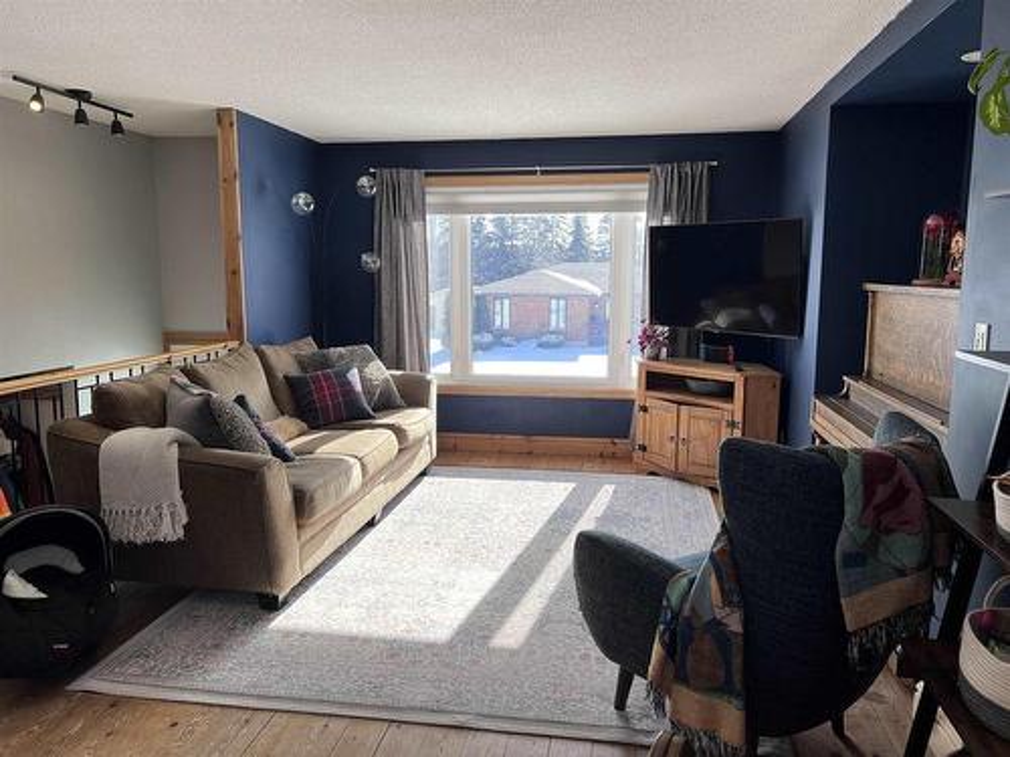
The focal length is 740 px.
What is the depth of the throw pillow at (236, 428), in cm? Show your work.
Edge pixels: (211, 393), (270, 455)
True size ≈ 36.5 cm
Size in the image = √((270 − 211)² + (455 − 393)²) = 86 px
Depth = focal length × true size ÷ size in the image = 740 × 36.5 ÷ 86 = 314.1 cm
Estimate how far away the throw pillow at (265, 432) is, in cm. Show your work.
Edge pixels: (235, 396), (290, 462)
True size ≈ 39.8 cm
Size in the image = √((290 − 235)² + (462 − 396)²) = 86 px
Depth = focal length × true size ÷ size in the image = 740 × 39.8 ÷ 86 = 342.5 cm
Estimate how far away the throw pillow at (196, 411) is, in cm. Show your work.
Edge pixels: (171, 376), (227, 447)
True size ≈ 38.6 cm
Size in the image = √((227 − 171)² + (447 − 376)²) = 90 px
Depth = focal length × true size ÷ size in the image = 740 × 38.6 ÷ 90 = 317.4 cm
